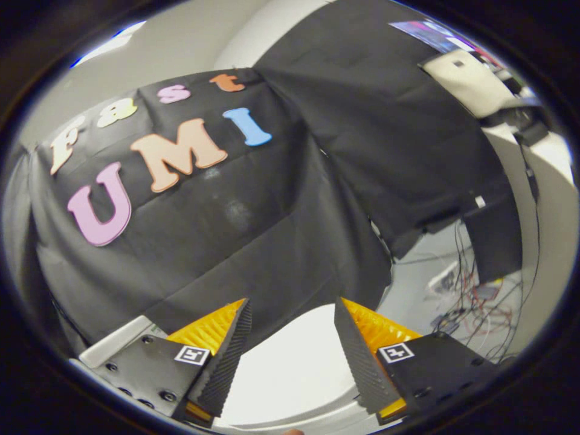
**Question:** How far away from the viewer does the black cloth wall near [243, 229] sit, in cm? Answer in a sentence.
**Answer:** The distance between the lens and the black cloth wall near [243, 229] is 74.6 centimetres.

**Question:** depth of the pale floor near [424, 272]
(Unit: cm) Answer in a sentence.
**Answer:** The estimated depth of the pale floor near [424, 272] from the camera is 70.3 centimetres.

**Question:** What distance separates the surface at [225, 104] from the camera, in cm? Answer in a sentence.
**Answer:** The estimated depth of the surface at [225, 104] from the camera is 83.9 centimetres.

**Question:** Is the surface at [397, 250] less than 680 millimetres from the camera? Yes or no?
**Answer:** No.

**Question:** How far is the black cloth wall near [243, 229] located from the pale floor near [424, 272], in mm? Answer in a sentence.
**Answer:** The direct distance between the black cloth wall near [243, 229] and the pale floor near [424, 272] works out to 811 millimetres.

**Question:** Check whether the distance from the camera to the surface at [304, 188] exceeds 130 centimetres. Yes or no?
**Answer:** No.

